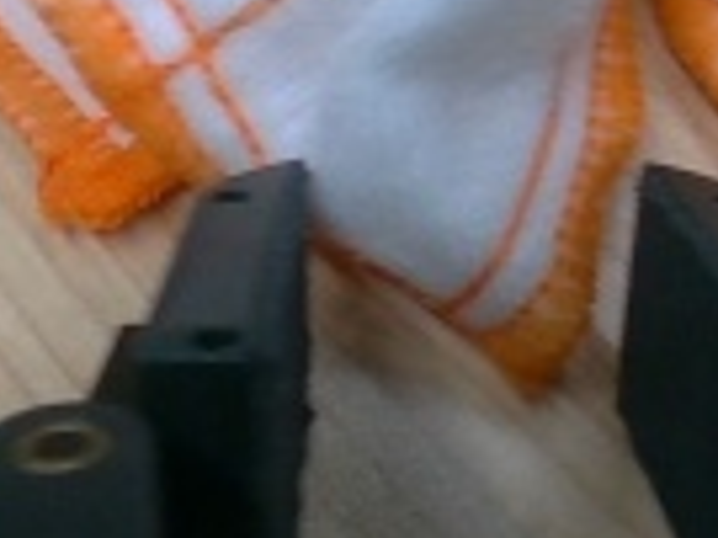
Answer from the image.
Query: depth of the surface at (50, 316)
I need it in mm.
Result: about 115 millimetres
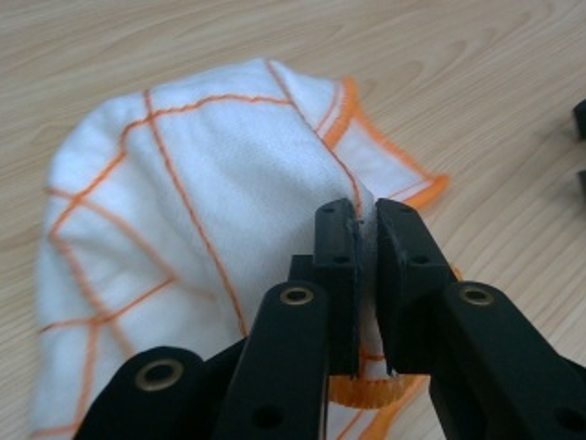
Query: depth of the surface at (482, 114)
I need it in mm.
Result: about 239 millimetres
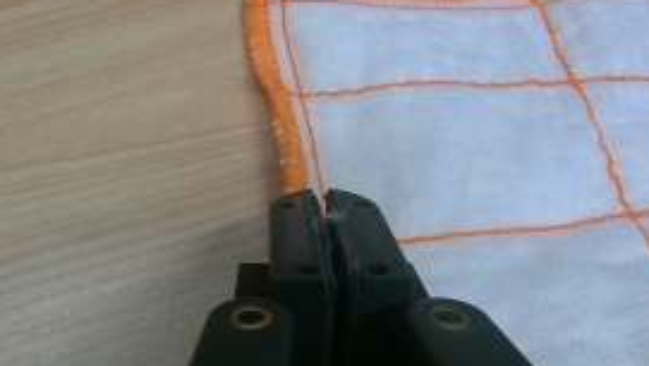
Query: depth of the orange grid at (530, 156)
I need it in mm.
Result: about 150 millimetres
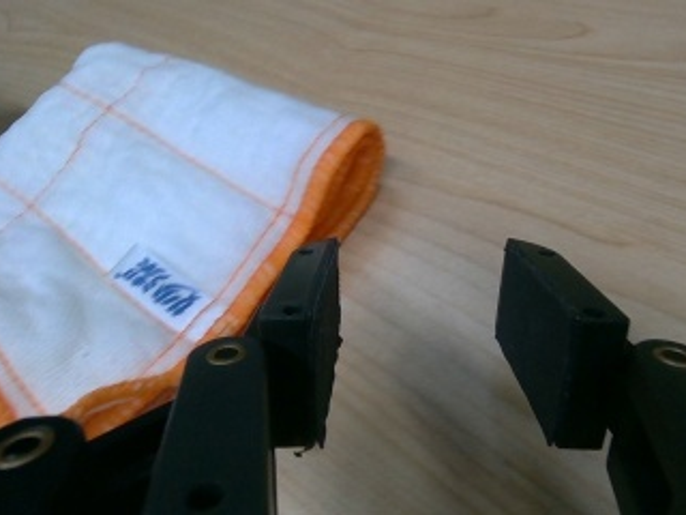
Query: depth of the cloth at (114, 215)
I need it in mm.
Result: about 152 millimetres
